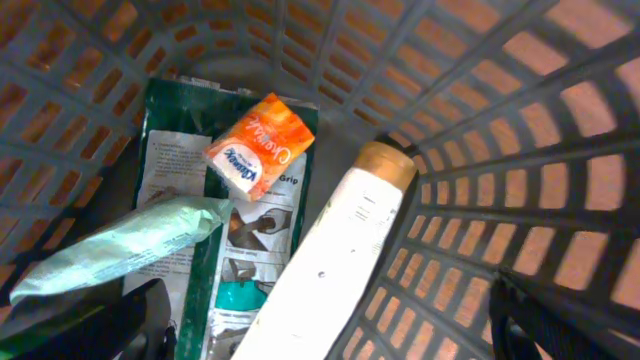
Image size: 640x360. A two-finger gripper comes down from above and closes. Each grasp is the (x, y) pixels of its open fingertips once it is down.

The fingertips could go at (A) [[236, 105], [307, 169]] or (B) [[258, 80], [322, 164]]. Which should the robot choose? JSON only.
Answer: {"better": "A", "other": "blocked"}

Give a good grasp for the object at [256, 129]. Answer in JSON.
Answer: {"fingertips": [[226, 116], [292, 183]]}

